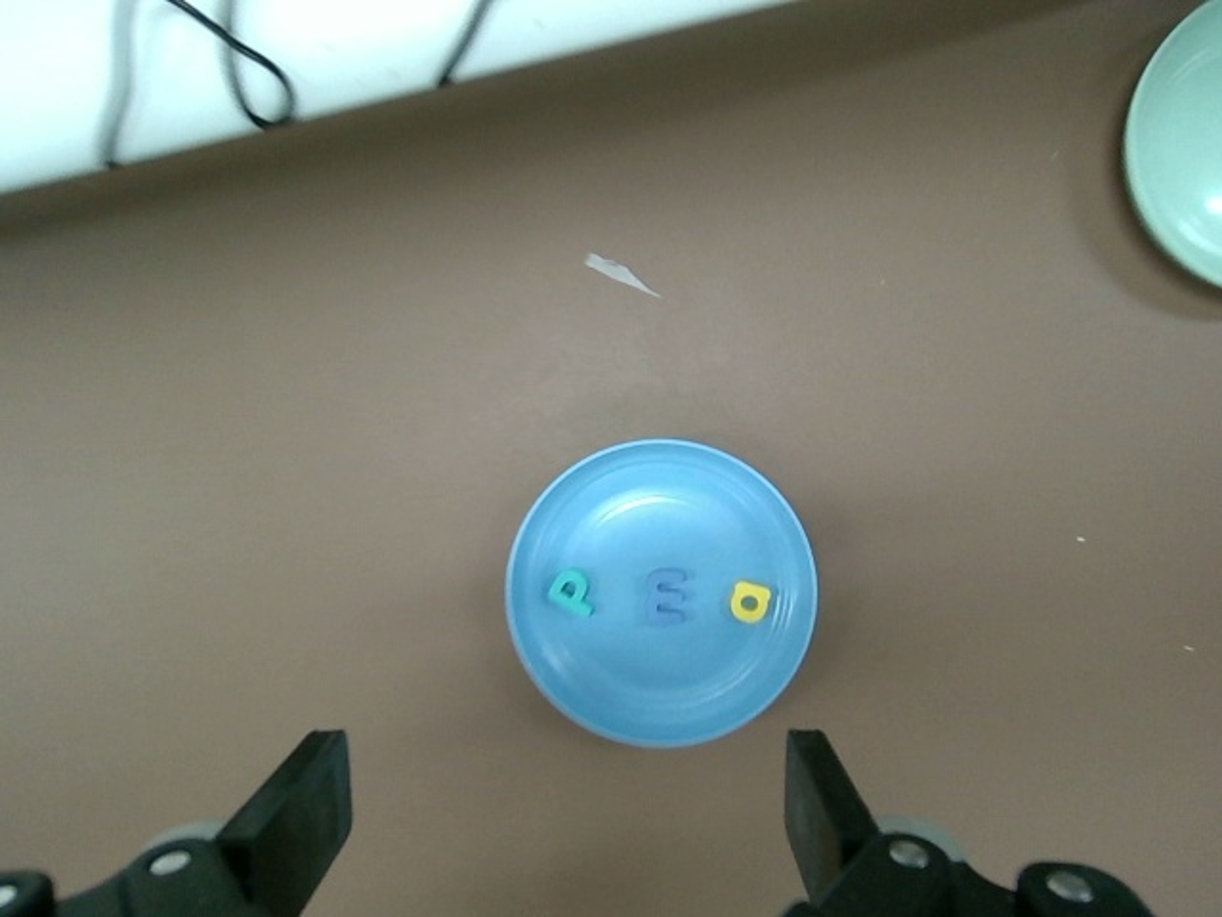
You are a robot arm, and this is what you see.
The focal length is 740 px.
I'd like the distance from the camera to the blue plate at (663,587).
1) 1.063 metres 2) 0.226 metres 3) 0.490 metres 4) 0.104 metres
3) 0.490 metres
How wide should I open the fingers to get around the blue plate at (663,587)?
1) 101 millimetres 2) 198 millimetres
2) 198 millimetres
